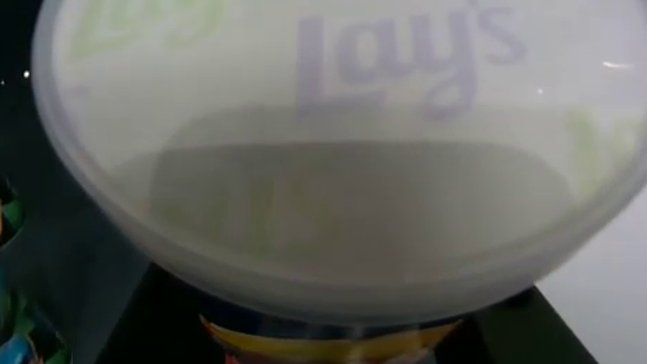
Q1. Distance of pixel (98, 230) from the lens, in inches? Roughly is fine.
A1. Around 13 inches.

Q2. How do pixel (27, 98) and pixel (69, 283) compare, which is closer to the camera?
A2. Pixel (69, 283).

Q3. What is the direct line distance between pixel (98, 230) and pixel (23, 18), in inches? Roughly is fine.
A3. Around 8 inches.

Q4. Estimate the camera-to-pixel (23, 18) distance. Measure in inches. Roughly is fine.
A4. Around 14 inches.

